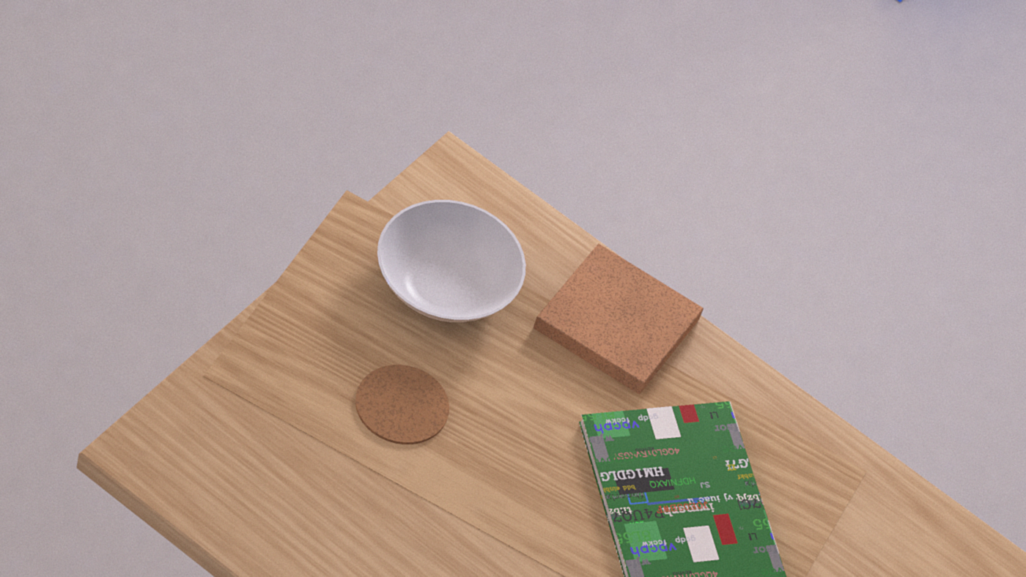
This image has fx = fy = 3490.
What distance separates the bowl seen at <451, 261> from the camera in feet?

11.9 ft

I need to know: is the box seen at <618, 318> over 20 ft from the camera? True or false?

false

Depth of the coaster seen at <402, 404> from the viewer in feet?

11.5 ft

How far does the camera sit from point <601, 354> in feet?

11.7 ft

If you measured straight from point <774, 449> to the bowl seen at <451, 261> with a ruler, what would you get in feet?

1.3 ft

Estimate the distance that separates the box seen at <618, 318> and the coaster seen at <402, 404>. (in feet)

0.8 ft

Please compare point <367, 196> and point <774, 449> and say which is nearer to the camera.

point <774, 449>

